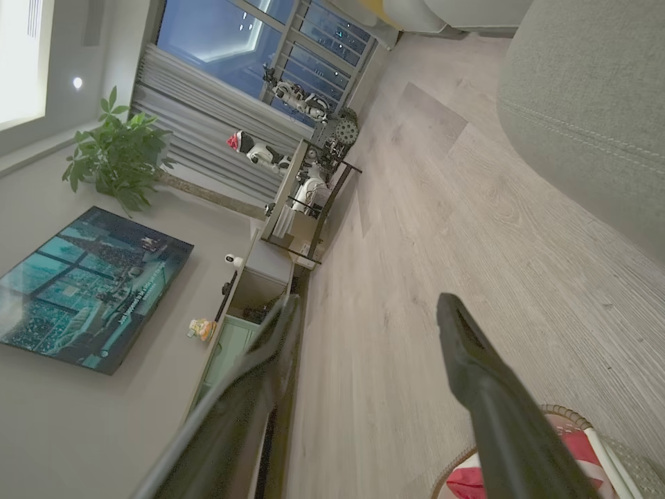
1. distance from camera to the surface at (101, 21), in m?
3.20 meters
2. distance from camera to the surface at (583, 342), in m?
0.51 meters
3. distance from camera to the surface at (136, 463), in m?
1.60 meters
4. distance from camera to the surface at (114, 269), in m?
2.31 meters
